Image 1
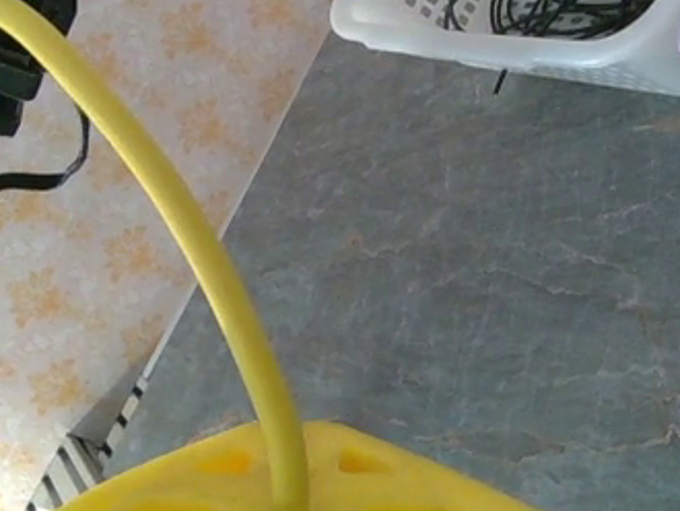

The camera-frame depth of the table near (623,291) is 42.1 centimeters.
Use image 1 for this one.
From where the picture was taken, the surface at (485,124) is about 53.8 centimeters away.
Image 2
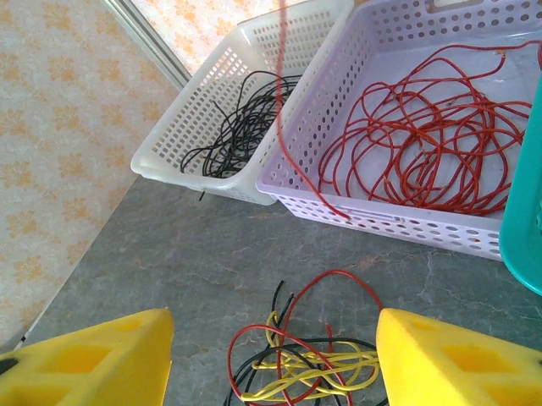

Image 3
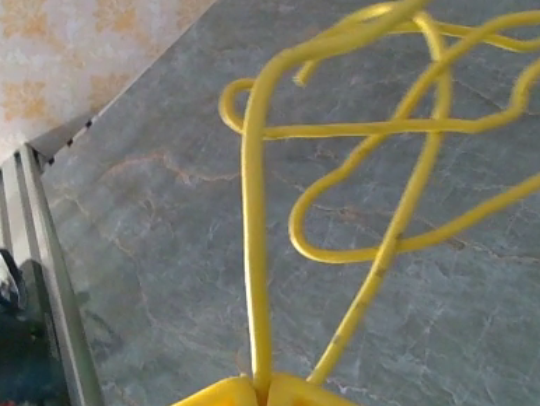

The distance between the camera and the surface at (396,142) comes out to 31.7 centimeters.
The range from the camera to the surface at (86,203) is 47.9 centimeters.
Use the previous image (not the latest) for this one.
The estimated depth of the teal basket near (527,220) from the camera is 19.6 centimeters.
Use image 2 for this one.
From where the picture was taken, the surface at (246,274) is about 41.3 centimeters away.
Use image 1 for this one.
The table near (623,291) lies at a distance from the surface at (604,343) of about 2.8 centimeters.
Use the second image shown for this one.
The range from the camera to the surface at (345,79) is 46.8 centimeters.
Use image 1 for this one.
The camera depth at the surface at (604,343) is 41.8 centimeters.
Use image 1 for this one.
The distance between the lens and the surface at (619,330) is 41.5 centimeters.
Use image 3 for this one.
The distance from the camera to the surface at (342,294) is 28.3 centimeters.
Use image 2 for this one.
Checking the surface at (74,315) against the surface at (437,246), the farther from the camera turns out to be the surface at (74,315).
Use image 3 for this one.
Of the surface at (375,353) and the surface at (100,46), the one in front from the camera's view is the surface at (375,353).
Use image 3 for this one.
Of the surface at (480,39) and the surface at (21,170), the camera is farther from the surface at (21,170).
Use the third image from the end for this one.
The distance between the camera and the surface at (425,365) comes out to 49.8 centimeters.
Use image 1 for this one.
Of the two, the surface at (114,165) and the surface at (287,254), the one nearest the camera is the surface at (287,254).
